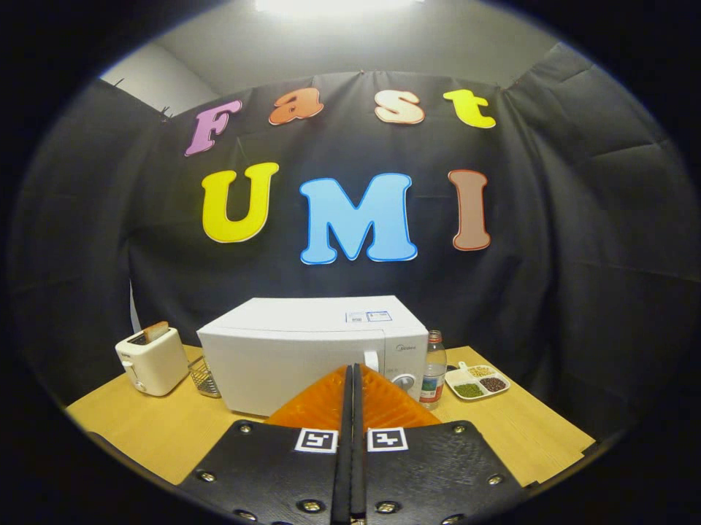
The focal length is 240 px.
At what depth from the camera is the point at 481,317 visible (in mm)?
698

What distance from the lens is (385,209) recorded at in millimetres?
704

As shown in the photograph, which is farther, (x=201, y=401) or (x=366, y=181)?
(x=366, y=181)

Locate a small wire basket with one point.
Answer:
(204, 376)

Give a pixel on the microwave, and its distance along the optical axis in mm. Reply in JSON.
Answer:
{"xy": [293, 356], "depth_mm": 330}

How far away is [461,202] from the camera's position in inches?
26.94

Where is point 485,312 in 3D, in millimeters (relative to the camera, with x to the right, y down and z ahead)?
(454, 189, 696)

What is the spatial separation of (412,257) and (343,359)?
0.457 meters

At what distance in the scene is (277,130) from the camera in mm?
730

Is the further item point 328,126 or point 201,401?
point 328,126

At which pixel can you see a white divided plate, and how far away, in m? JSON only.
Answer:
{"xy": [477, 381], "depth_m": 0.453}

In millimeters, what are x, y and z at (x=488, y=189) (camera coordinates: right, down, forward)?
(463, -288, 678)

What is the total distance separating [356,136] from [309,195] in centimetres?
29.3

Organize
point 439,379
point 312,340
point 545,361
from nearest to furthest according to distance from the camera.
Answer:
point 312,340
point 439,379
point 545,361

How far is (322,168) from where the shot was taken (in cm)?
72.1

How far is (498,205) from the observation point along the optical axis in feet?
2.225

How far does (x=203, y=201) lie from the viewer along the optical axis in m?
0.734

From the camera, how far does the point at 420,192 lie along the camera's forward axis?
0.696 meters

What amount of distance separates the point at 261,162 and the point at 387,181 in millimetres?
441

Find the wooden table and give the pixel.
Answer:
(175, 429)

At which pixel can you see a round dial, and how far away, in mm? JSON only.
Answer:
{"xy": [405, 381], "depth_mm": 347}

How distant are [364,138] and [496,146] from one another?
1.636 ft

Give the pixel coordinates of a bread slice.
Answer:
(155, 332)
